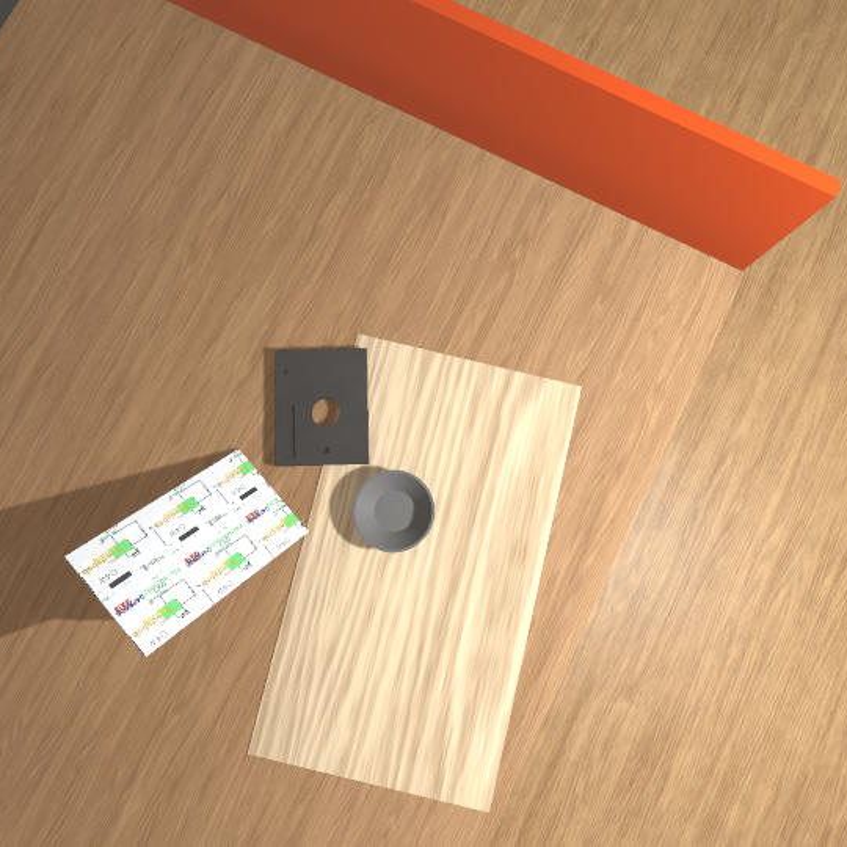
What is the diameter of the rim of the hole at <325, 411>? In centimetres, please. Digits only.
3.7
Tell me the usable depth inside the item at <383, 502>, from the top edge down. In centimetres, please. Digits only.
2.0
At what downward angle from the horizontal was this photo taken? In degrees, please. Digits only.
83
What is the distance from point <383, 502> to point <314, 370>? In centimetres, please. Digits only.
18.7
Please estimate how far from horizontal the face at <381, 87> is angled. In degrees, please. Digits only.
90
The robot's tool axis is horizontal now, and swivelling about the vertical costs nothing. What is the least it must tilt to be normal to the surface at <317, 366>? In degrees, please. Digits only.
90
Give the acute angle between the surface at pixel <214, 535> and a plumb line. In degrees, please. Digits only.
57
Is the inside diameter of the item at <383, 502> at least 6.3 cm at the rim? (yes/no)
Yes.
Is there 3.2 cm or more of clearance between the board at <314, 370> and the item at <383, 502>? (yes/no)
No.
